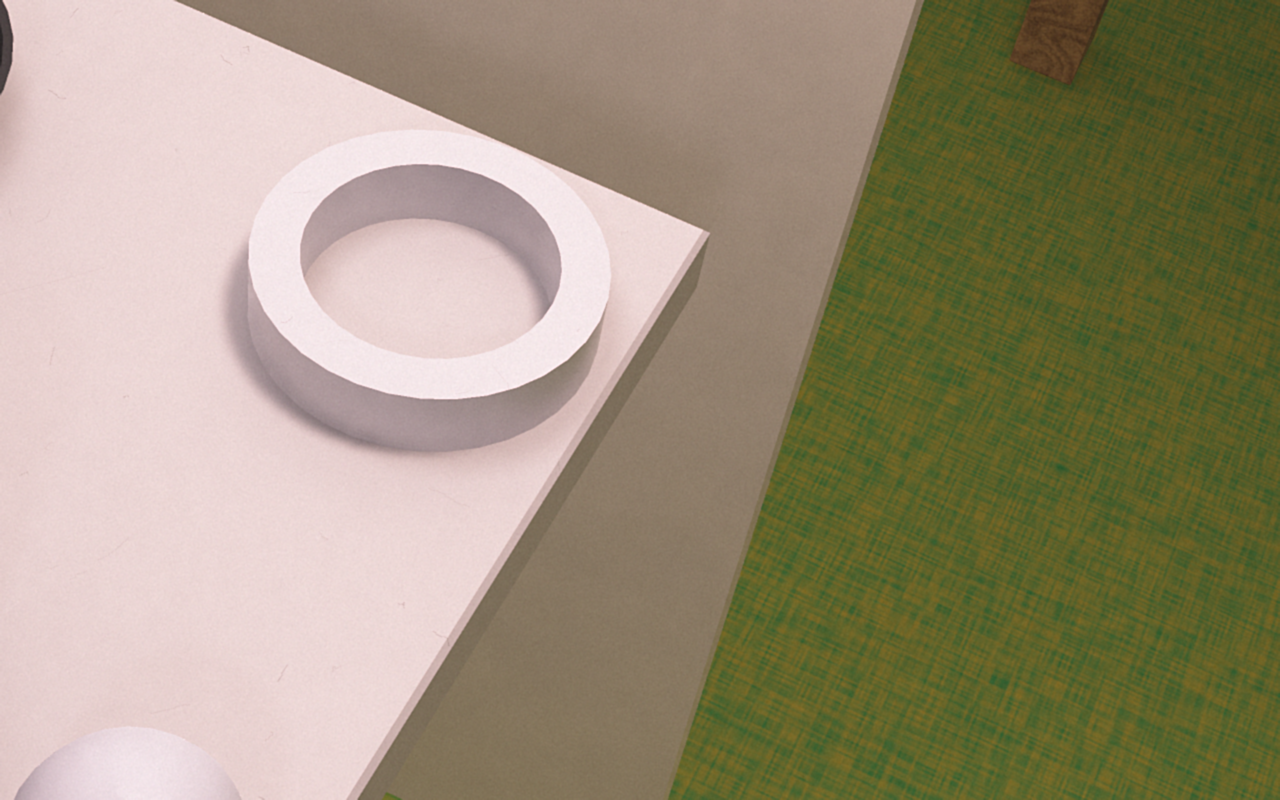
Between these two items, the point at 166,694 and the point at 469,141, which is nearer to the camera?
the point at 166,694

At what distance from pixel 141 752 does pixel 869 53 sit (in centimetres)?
49.4

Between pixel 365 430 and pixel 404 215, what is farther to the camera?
pixel 404 215

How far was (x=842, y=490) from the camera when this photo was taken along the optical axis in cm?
172.2

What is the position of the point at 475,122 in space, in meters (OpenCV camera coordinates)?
(-0.075, -0.126, 1.022)

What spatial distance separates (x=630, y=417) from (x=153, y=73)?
448 millimetres

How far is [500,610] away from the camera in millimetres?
1293

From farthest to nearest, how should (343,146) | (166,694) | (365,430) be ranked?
(343,146)
(365,430)
(166,694)

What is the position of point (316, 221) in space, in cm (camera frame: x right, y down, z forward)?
(-9.5, -5.3, 66.2)

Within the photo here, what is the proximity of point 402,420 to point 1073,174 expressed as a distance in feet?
4.74

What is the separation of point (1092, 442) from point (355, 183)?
121.0 centimetres

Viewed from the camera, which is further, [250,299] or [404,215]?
[404,215]

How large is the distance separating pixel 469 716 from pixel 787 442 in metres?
0.45

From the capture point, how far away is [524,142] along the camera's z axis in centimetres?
101.7

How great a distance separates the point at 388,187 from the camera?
2.225 feet

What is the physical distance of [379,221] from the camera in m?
0.69

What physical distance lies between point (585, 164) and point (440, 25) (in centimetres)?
8.9

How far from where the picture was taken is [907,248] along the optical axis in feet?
6.22

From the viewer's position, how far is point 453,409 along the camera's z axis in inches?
24.54

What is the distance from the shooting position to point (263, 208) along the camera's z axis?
2.144 feet

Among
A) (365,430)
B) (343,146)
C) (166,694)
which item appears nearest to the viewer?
(166,694)

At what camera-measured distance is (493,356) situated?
0.63 meters

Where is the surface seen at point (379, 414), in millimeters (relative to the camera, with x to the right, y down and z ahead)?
(-73, 4, 626)
